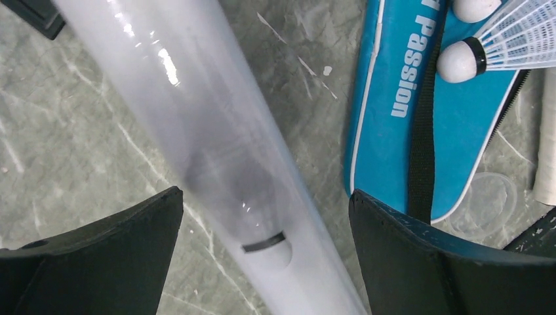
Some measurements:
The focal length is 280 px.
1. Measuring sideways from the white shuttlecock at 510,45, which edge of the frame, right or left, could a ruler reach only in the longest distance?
Left.
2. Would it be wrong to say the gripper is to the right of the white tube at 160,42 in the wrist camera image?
No.
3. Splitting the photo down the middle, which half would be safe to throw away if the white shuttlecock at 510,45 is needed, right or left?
Left.
